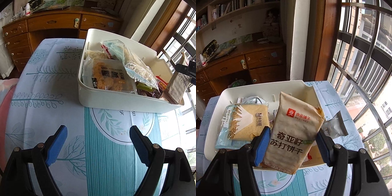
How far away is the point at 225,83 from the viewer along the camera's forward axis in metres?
0.993

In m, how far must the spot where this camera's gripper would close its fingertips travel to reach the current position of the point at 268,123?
0.115

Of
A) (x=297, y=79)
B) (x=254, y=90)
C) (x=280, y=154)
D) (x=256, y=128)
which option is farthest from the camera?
(x=297, y=79)

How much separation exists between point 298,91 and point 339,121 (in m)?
0.186

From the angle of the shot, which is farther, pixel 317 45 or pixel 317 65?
pixel 317 65

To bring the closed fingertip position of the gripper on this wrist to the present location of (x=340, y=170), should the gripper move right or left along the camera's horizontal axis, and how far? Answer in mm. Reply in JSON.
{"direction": "right", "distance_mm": 33}

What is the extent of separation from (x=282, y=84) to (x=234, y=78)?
119.3 centimetres

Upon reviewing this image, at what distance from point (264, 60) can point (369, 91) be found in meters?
0.763

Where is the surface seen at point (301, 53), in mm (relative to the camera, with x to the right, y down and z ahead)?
(47, -275, 530)

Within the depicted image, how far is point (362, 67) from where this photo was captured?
29.8 cm

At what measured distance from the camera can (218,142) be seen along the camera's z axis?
0.133 metres

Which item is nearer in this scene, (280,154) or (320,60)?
(280,154)

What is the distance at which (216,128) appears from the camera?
190mm

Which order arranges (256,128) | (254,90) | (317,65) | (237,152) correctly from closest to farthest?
1. (237,152)
2. (256,128)
3. (254,90)
4. (317,65)

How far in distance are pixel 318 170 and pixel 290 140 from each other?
0.589ft

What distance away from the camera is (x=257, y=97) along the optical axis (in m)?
0.293

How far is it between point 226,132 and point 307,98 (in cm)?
26.8

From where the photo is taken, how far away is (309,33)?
1.524 ft

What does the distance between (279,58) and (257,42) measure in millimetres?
403

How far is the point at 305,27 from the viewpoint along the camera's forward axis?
1.329ft

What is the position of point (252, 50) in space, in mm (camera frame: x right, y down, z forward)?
(-338, -400, 630)

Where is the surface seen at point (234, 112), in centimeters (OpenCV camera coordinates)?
(-14.9, 3.4, 19.3)

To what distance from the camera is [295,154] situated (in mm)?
99

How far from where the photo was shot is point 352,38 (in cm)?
29.4

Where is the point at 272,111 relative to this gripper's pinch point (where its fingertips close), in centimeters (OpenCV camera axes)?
(-7.2, 0.0, 18.1)

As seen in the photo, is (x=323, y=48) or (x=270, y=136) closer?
(x=270, y=136)

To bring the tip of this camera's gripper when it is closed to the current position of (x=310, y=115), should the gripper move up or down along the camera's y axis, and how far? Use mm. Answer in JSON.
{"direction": "up", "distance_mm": 26}
